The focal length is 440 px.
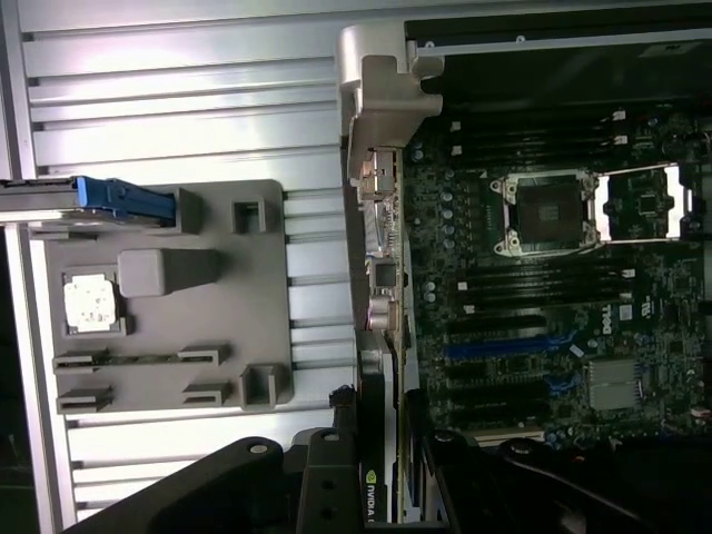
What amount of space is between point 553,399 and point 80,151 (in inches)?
19.31

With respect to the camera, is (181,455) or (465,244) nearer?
(465,244)

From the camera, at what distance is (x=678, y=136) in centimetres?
38.4

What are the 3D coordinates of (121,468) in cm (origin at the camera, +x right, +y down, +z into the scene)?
(-22.4, 18.9, 41.7)

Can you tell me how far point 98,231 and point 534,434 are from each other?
431 mm

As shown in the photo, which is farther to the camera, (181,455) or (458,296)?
(181,455)

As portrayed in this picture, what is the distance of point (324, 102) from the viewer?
0.398 meters

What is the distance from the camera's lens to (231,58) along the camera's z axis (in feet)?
1.295

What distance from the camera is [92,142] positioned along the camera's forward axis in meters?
0.400

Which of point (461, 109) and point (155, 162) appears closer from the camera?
point (461, 109)

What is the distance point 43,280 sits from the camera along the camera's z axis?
0.402 meters

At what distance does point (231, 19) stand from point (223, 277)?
0.234m

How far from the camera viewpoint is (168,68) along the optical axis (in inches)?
15.56

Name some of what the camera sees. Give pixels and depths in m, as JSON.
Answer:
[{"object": "processor chip", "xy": [88, 303], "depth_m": 0.383}, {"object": "open processor socket", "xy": [544, 213], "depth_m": 0.387}, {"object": "gpu", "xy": [376, 422], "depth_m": 0.141}]

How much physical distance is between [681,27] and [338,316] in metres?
0.313

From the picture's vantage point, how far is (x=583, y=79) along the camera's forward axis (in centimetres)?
31.3

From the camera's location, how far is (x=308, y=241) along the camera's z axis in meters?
0.406

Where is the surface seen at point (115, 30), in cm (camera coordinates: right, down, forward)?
(-21.8, -22.0, 39.3)
